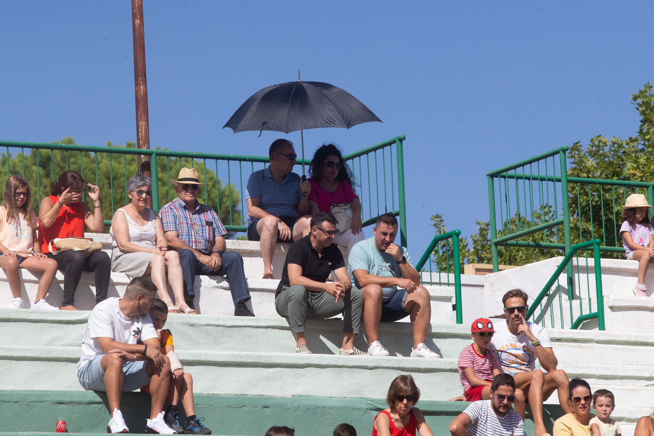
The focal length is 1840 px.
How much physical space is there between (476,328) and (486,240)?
915 inches

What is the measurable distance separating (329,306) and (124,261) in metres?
2.12

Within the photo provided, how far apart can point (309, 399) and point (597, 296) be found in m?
6.13

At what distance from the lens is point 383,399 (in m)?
13.3

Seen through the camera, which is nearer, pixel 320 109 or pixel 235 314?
pixel 235 314

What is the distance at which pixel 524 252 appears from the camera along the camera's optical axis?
34375 mm

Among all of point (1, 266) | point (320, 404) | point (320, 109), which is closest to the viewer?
point (320, 404)

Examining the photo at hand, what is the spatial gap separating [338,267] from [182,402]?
3.62 metres

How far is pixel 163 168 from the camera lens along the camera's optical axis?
44687 millimetres

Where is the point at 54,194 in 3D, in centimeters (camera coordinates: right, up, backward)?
(-237, 21, -1596)

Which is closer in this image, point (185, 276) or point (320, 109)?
point (185, 276)

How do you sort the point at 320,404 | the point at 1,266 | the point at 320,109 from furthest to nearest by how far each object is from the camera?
the point at 320,109 → the point at 1,266 → the point at 320,404

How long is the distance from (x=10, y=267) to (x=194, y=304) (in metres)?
2.00

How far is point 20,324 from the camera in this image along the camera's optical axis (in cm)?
1384

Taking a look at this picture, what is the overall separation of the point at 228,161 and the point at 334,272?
5167 millimetres

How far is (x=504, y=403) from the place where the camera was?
12516 millimetres

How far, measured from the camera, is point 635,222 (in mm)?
21109

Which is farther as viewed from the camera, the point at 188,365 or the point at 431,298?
the point at 431,298

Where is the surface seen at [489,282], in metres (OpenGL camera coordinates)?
(1.90, -0.76, -21.47)

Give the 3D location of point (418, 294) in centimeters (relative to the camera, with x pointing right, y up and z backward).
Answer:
(75, -63, -1498)

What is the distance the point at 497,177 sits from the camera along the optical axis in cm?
2219

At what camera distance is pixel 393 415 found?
40.1 feet

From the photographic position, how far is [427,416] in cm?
1306
